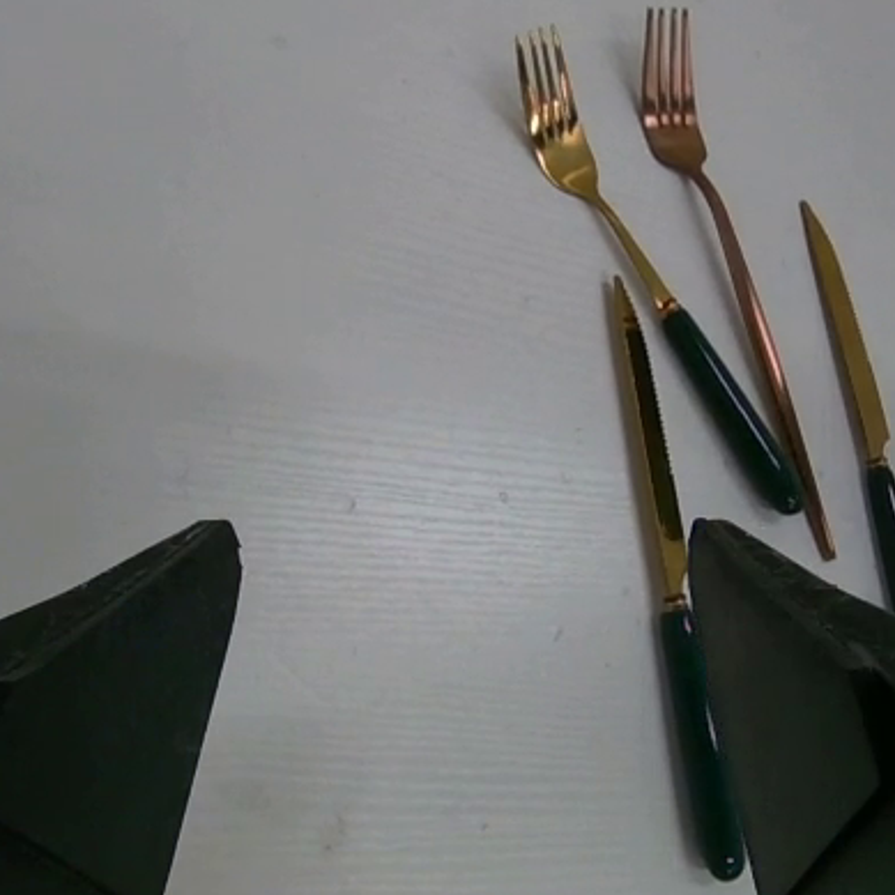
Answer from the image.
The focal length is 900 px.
Along where the gripper points, the separation between its tips and the gold fork at pixel 666,95 is 9.5 inches.
In this image, the gold fork at pixel 666,95 sits on the gripper's right.
The gold serrated knife at pixel 718,829 lies roughly 6.9 inches from the fingertips.
